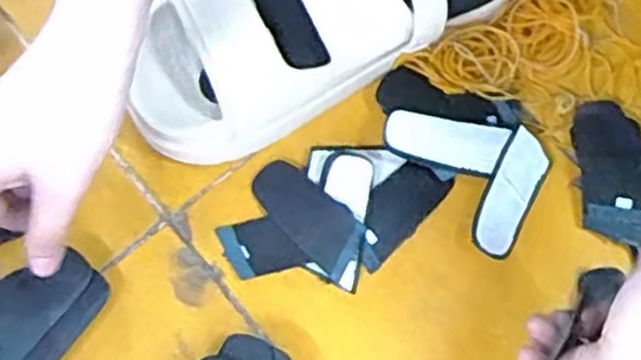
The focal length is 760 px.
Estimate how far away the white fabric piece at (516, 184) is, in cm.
43.3
